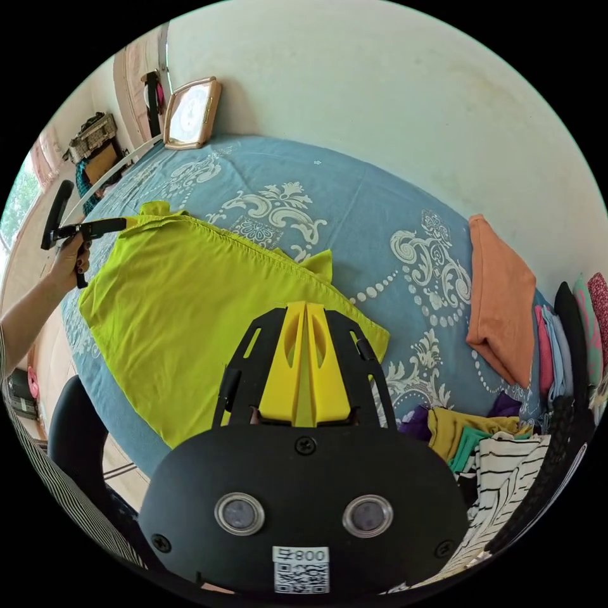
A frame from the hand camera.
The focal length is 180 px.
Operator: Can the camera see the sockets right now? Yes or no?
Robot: No.
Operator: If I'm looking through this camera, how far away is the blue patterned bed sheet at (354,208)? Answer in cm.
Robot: 51.7
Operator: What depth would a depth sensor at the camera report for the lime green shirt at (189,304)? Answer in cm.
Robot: 36.9
